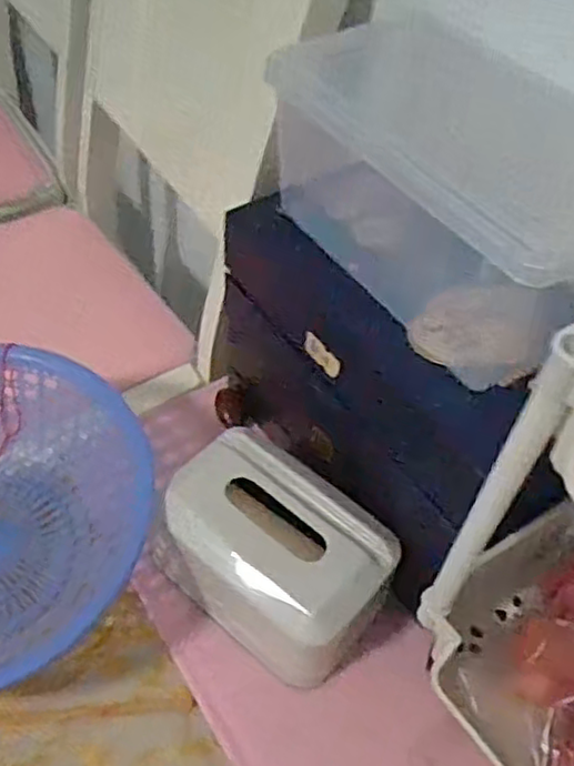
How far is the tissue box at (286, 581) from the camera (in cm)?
59.3
